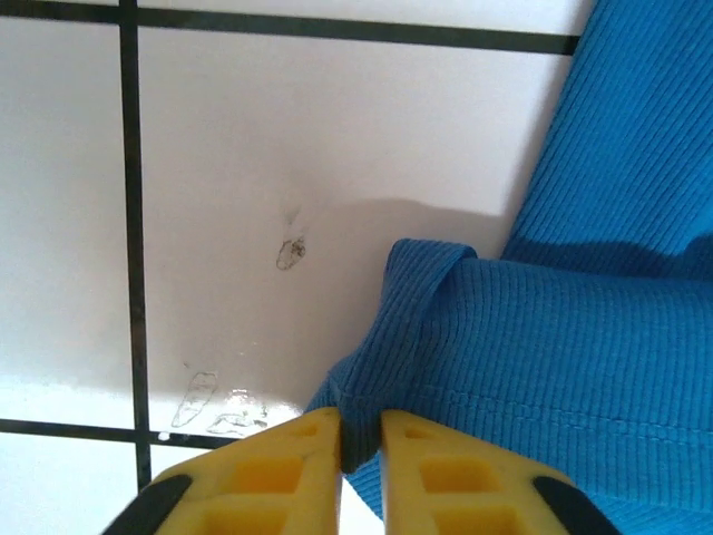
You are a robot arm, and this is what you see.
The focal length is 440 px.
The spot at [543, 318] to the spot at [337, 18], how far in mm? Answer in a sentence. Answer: I'd say 75 millimetres.
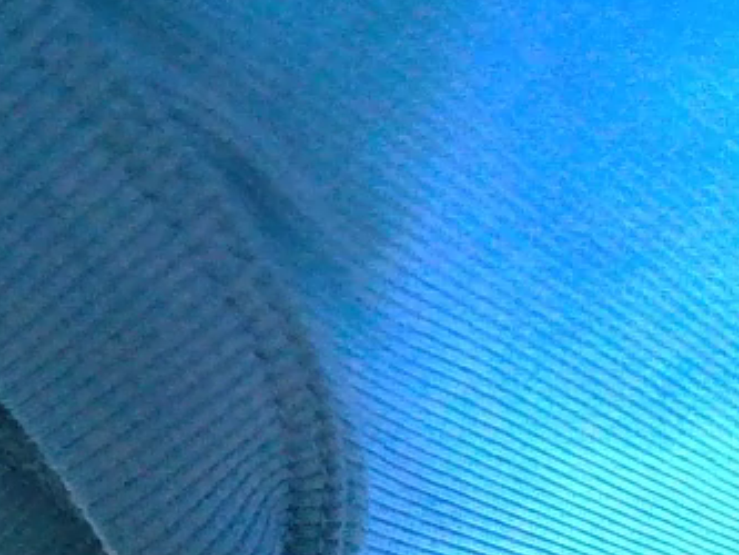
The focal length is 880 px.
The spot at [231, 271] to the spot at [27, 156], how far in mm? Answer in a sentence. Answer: I'd say 20 millimetres.
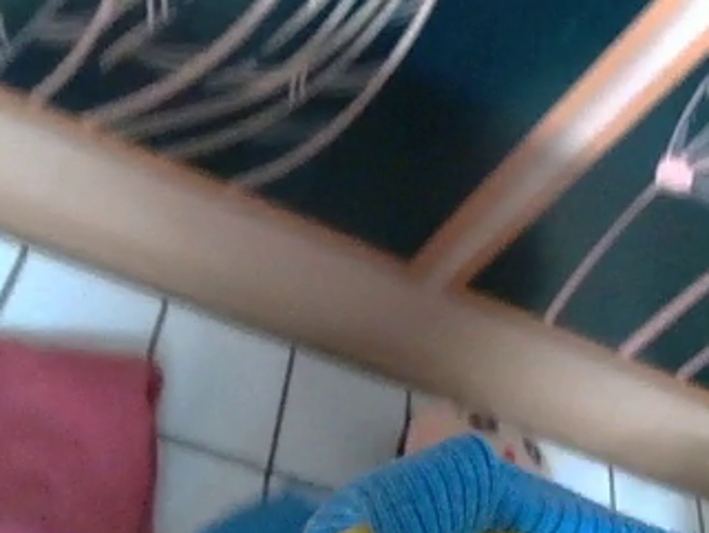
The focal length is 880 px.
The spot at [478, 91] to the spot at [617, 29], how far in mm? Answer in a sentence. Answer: I'd say 83 millimetres.
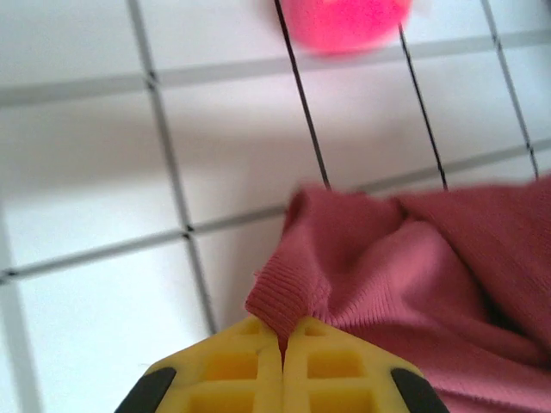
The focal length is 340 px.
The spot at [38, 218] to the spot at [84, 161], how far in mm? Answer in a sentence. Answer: I'd say 41 millimetres.
